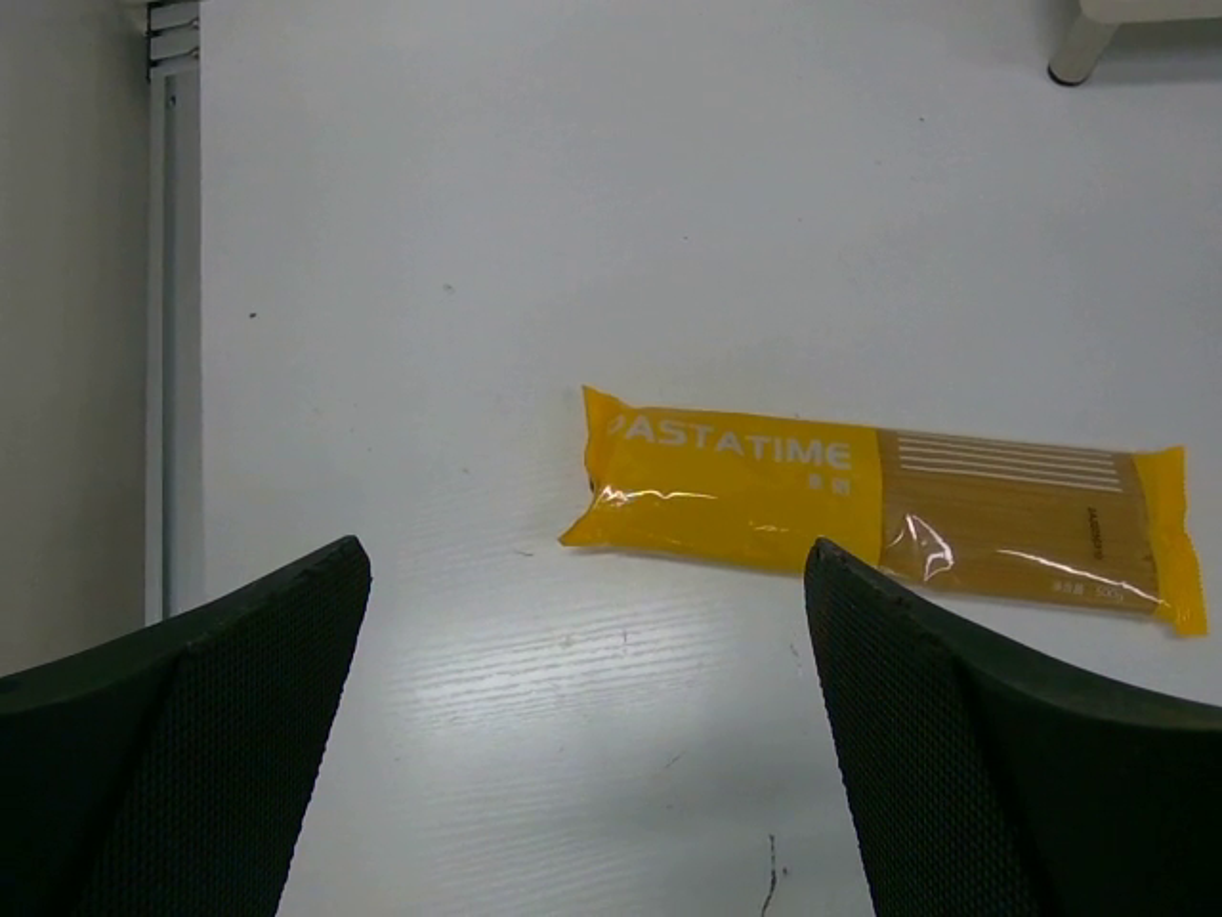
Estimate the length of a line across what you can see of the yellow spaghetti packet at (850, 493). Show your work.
True size ~ 29.7 cm
Opposite edges: (587, 455), (1190, 542)
Size in the image = sqrt((1190 - 587)**2 + (542 - 455)**2) = 609 px
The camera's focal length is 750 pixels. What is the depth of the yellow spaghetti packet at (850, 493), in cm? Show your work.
Distance from the camera = focal length * true size / size in the image = 750 * 29.7 / 609 = 36.6 cm
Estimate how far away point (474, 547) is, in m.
0.398
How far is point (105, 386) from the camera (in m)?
0.449
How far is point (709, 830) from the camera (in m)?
0.349
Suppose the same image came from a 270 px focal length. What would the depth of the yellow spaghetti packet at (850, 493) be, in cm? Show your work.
Distance from the camera = focal length * true size / size in the image = 270 * 29.7 / 609 = 13.2 cm
